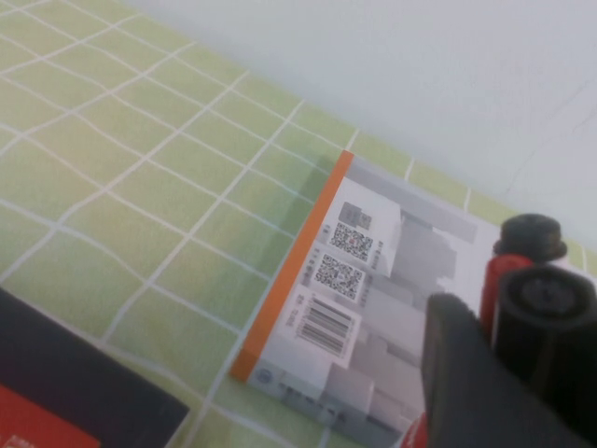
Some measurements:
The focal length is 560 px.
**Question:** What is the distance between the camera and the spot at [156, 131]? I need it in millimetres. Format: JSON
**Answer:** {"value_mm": 352}

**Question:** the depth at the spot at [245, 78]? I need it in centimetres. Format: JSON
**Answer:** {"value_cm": 43.8}

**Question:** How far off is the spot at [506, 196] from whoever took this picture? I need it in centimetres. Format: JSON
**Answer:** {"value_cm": 44.3}

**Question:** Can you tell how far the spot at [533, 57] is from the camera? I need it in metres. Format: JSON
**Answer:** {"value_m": 0.381}

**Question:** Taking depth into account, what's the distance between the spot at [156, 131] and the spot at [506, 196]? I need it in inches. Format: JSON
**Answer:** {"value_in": 10.6}

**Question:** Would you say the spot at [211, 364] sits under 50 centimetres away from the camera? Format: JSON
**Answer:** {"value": true}

